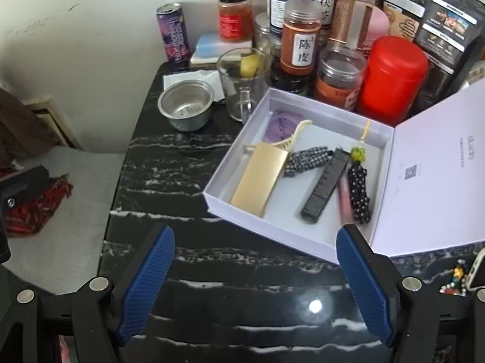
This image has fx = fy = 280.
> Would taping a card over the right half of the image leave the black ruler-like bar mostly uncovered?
no
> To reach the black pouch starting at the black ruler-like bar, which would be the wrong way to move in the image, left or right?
left
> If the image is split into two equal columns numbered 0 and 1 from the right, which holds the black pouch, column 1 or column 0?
column 0
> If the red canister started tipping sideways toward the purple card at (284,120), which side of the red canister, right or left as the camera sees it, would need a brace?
left
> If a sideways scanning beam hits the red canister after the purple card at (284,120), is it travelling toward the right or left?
right
